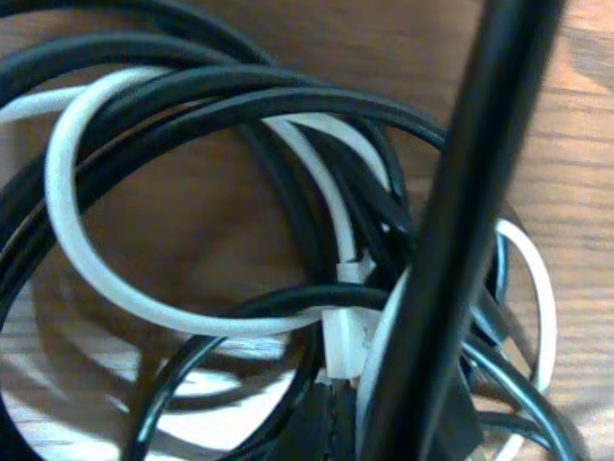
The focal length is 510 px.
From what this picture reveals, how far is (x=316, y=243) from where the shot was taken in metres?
0.104

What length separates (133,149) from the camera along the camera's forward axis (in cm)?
8.9

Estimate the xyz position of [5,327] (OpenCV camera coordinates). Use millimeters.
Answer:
(-55, 18, 100)

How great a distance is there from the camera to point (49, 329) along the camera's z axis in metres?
0.102

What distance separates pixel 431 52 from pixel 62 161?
72 mm

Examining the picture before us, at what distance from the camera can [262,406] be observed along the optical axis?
113 millimetres

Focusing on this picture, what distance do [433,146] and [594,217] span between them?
50 mm

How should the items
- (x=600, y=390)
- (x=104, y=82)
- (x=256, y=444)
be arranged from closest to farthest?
(x=104, y=82) < (x=256, y=444) < (x=600, y=390)

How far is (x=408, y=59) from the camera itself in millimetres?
104

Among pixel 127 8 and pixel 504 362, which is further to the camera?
pixel 504 362

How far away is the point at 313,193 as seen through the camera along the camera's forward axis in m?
0.104

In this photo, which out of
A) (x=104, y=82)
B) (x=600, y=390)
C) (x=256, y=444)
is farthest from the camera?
(x=600, y=390)

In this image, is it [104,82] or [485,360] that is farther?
[485,360]

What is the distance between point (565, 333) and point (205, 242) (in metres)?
0.093

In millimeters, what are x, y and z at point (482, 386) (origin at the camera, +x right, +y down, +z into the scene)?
(43, 38, 122)

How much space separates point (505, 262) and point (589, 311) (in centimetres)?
3.5

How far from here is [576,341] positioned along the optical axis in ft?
0.418

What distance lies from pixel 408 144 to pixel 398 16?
0.084 feet

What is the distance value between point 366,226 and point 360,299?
1.4 cm

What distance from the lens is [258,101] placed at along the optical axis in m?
0.089

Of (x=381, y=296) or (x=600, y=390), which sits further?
(x=600, y=390)

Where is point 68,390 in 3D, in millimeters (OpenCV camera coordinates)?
(-46, 31, 105)

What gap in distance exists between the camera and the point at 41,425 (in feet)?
0.345
